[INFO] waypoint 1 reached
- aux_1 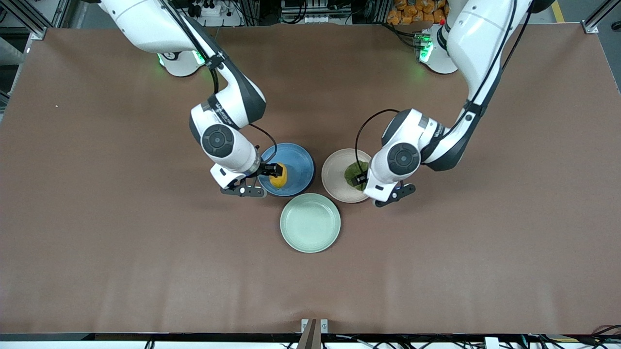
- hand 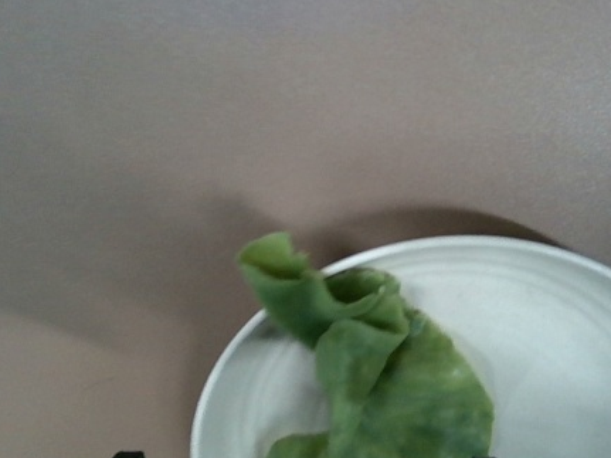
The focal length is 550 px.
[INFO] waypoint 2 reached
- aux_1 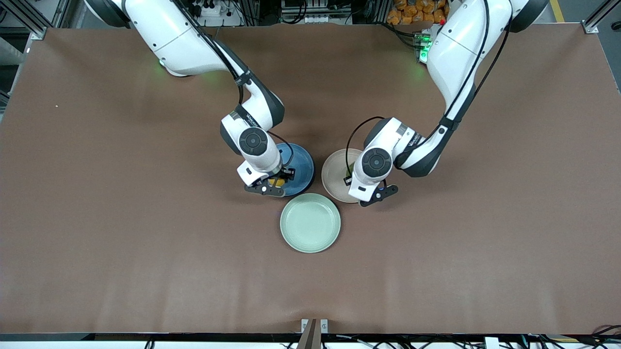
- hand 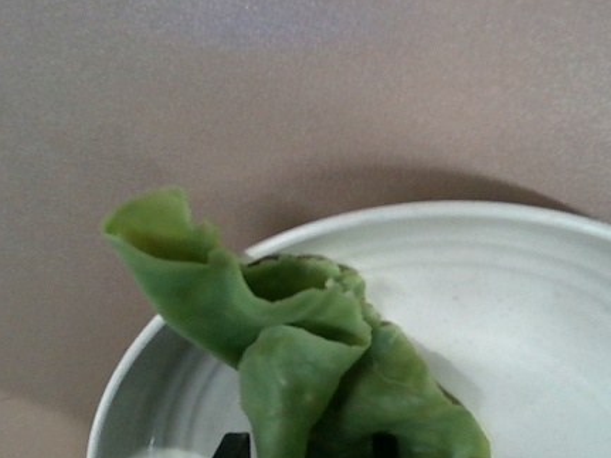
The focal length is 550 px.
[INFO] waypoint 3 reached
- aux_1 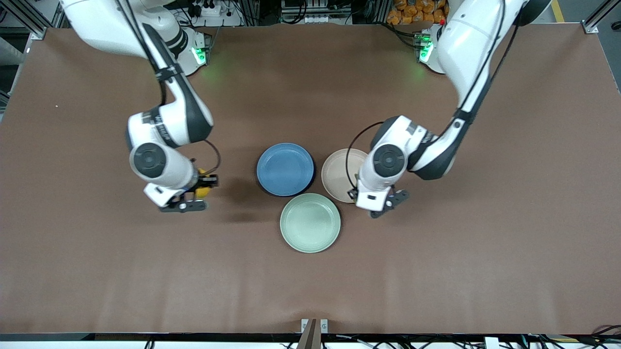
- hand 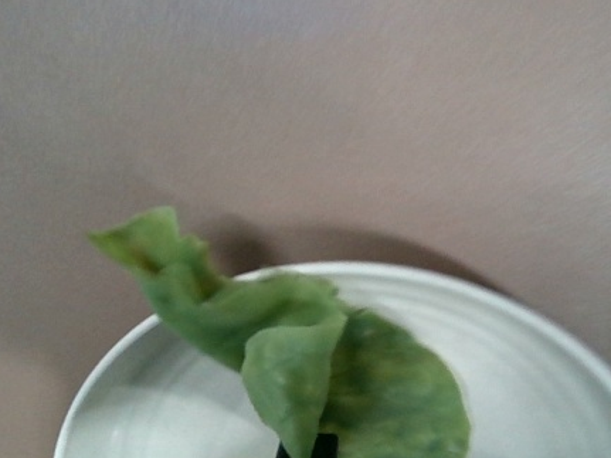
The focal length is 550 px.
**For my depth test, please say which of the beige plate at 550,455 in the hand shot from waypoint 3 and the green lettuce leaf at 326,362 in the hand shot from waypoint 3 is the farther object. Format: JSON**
{"estimate": "beige plate"}

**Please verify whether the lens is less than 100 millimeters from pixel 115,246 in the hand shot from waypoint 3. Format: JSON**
{"estimate": false}

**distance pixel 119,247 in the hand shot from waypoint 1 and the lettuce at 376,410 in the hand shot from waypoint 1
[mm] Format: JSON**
{"estimate_mm": 115}

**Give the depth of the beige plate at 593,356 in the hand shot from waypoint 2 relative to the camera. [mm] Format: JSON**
{"estimate_mm": 130}

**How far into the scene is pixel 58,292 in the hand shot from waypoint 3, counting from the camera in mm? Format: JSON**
{"estimate_mm": 190}

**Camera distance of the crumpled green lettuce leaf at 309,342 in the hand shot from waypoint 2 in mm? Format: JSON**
{"estimate_mm": 113}

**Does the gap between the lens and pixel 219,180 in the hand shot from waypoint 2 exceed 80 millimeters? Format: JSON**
{"estimate": true}

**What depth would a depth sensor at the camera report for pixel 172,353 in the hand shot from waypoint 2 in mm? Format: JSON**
{"estimate_mm": 143}

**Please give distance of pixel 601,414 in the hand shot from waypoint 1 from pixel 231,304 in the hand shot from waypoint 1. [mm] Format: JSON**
{"estimate_mm": 149}

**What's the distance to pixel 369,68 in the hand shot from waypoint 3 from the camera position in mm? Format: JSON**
{"estimate_mm": 158}

